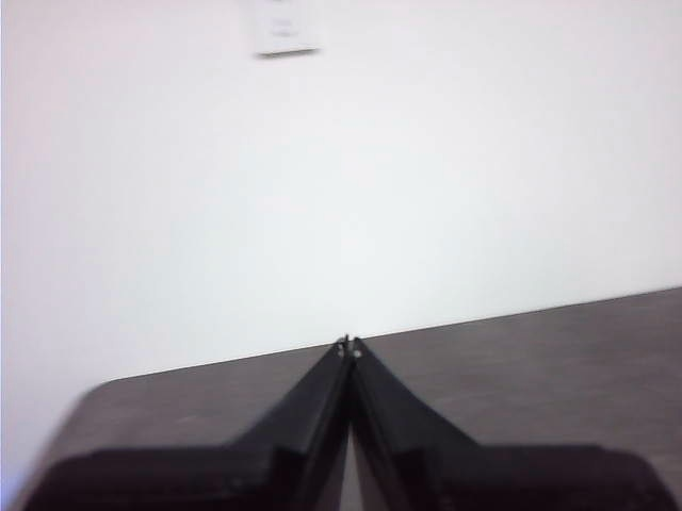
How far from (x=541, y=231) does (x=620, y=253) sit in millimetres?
154

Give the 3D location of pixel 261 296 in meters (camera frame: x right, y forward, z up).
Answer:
(-0.140, 0.771, -0.064)

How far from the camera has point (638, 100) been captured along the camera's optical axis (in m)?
0.774

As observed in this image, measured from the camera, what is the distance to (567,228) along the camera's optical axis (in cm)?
81.2

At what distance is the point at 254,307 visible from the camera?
774mm

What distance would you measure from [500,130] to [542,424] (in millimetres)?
435

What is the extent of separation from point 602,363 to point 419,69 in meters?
0.495

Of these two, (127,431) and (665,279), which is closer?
(127,431)

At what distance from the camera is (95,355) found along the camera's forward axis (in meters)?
0.761

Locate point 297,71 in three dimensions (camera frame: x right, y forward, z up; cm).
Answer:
(-7.4, 69.7, 26.6)

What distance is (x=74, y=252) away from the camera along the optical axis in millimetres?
720

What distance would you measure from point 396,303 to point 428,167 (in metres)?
0.229

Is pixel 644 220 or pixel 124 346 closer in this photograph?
pixel 124 346

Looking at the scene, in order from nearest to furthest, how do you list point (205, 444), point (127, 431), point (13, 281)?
point (205, 444) → point (127, 431) → point (13, 281)

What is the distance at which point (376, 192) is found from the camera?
0.754 m

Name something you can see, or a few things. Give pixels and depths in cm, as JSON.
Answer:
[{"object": "white wall socket", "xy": [286, 26], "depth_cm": 68.0}]

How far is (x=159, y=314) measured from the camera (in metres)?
0.758

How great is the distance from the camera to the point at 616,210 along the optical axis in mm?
815
